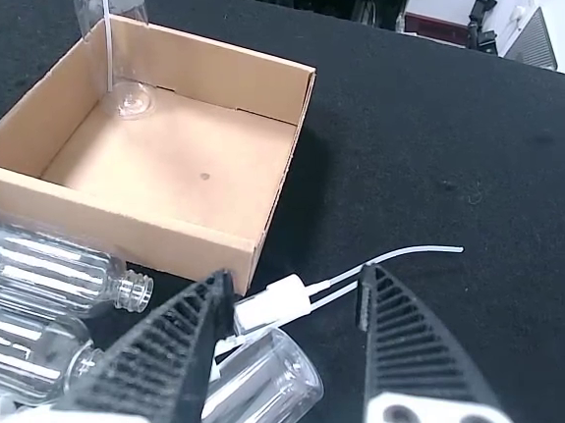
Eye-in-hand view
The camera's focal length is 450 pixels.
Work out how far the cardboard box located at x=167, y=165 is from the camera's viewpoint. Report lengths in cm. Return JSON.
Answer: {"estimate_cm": 29.0}
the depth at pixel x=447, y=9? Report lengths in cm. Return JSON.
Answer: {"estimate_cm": 150.3}
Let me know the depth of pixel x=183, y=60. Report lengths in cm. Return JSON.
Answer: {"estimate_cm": 30.1}
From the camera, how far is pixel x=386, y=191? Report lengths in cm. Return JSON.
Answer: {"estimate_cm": 30.3}
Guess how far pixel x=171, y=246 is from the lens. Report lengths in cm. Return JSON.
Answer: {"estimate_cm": 22.3}
